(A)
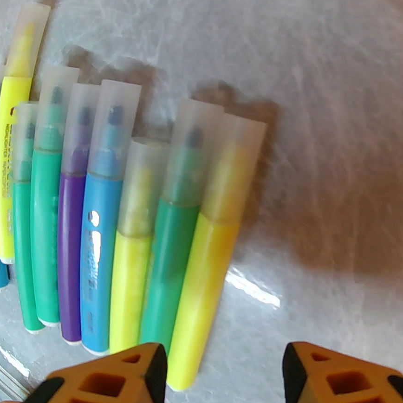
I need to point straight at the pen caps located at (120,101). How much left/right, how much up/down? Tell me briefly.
Slide 37 mm to the left and 66 mm up.

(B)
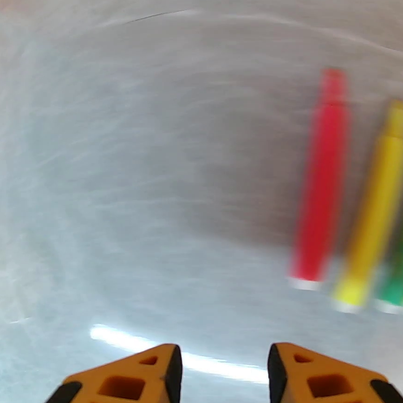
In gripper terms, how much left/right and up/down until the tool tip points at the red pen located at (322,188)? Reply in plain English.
51 mm to the right and 16 mm up in the end effector's frame.

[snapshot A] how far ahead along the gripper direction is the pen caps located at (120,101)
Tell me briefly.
Around 51 mm forward.

